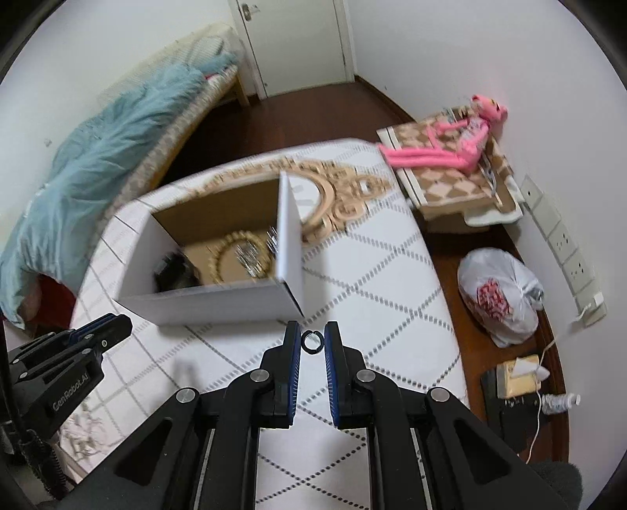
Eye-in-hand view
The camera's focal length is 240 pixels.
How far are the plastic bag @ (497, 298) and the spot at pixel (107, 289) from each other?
Roughly 767 millimeters
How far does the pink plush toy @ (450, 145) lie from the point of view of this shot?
Roughly 664 millimeters
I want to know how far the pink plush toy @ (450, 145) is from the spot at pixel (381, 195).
Roughly 645 millimeters
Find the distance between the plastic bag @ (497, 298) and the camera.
Roughly 428 millimeters
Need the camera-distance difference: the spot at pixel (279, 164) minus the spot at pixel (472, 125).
Roughly -164 millimeters
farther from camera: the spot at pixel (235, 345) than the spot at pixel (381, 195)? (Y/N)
N
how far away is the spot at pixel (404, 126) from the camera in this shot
Roughly 755 millimeters
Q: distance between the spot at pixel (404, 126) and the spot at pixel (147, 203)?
Roughly 870 millimeters
